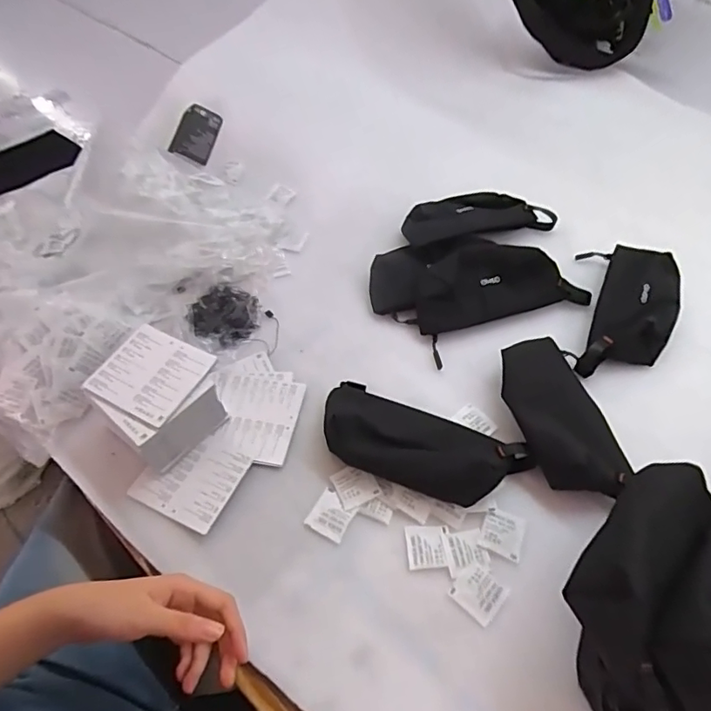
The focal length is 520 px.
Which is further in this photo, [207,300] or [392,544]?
[207,300]

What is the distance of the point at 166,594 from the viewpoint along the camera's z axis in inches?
16.22

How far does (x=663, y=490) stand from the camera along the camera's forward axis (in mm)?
408

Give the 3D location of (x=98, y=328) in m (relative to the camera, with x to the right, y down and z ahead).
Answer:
(-0.288, -0.030, 0.580)

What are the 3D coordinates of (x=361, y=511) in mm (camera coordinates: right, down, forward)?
(5, 151, 499)

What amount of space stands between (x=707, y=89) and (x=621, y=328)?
3.647 feet

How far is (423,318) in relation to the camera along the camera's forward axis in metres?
0.635

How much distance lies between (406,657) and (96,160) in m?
0.772

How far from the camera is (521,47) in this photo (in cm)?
102.0

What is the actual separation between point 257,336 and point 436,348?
217 millimetres

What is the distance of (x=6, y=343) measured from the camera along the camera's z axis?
55.9 cm

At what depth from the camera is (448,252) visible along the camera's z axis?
0.653 m

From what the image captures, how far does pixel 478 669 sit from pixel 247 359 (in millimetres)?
386

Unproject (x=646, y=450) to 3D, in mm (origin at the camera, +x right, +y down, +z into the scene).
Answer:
(304, 99, 541)

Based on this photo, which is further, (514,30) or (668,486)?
(514,30)

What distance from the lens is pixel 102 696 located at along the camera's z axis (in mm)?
443

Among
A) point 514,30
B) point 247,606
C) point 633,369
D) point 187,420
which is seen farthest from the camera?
point 514,30

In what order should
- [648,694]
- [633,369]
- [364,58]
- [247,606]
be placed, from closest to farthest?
[648,694] < [247,606] < [633,369] < [364,58]

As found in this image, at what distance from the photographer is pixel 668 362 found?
1.971 ft

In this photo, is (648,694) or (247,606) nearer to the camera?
(648,694)

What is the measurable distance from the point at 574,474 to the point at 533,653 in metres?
0.160

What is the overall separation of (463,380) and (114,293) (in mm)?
435

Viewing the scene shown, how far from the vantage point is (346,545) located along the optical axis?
1.588 feet
